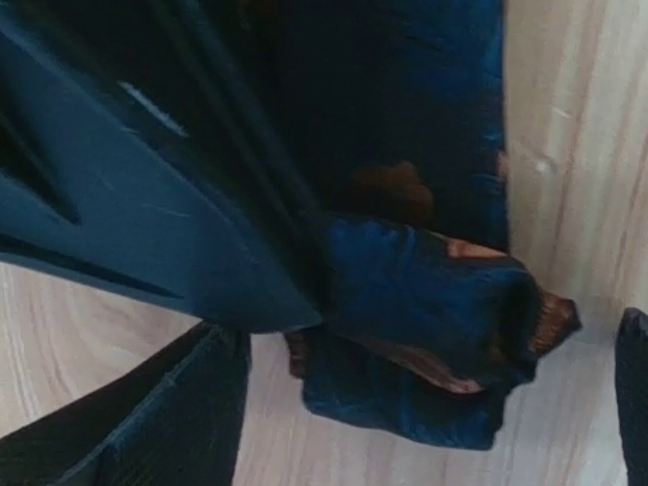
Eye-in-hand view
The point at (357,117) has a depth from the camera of 5.4 in.
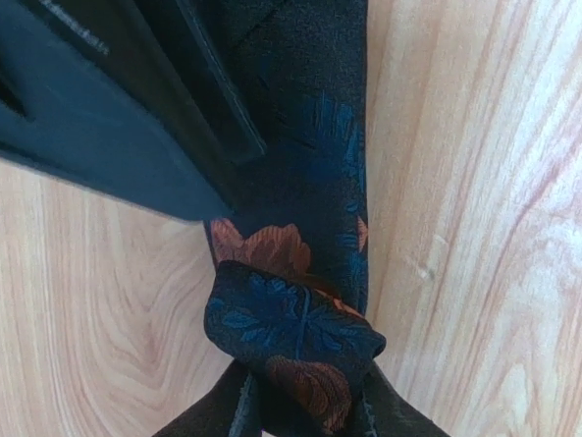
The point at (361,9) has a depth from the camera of 4.7 in.
